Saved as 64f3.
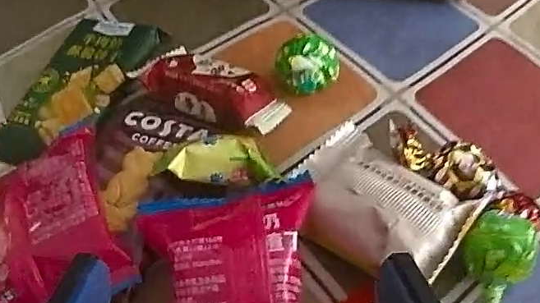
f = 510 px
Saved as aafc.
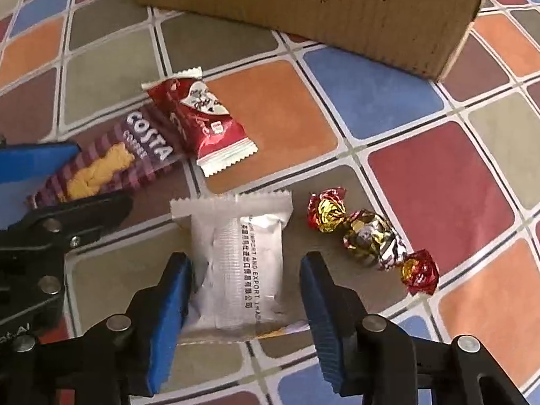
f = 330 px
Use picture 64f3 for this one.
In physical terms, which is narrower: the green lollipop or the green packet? the green lollipop
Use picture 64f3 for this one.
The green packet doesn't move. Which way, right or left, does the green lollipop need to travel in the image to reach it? left
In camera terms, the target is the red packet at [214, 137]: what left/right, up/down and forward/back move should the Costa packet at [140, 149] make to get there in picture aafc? right: 37 mm, then up: 4 mm, then back: 10 mm
